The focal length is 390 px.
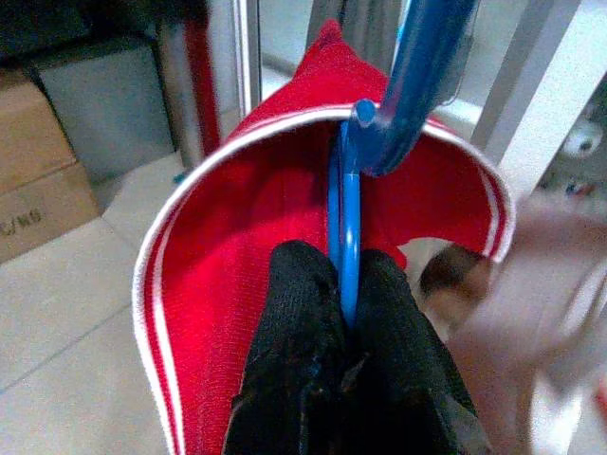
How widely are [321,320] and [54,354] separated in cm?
103.5

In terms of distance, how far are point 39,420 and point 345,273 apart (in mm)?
974

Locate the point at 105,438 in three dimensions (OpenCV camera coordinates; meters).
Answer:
(-0.397, 0.430, 0.767)

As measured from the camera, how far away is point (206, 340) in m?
0.109

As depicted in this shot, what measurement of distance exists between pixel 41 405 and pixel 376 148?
1006 mm

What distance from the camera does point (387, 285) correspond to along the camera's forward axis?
0.076 metres

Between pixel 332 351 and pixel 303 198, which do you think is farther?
pixel 303 198

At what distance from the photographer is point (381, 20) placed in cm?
79.2

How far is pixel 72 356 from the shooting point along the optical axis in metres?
0.877

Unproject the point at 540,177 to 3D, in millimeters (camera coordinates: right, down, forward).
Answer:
(340, -65, 557)

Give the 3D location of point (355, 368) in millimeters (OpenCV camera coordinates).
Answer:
(8, 24, 63)

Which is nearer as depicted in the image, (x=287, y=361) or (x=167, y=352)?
(x=287, y=361)

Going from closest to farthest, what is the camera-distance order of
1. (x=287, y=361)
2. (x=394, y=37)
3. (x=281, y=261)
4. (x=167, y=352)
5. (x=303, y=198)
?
1. (x=287, y=361)
2. (x=281, y=261)
3. (x=167, y=352)
4. (x=303, y=198)
5. (x=394, y=37)

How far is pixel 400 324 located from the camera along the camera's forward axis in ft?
0.217

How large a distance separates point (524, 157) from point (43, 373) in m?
1.029

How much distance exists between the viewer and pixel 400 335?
0.210 feet

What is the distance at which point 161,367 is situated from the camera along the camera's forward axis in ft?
0.355

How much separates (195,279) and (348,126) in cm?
6.6

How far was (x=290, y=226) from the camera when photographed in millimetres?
128

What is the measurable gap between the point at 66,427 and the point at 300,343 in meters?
0.947

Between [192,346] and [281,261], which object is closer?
[281,261]

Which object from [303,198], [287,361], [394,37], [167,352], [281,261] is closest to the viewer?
[287,361]

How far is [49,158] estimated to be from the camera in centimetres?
101.8
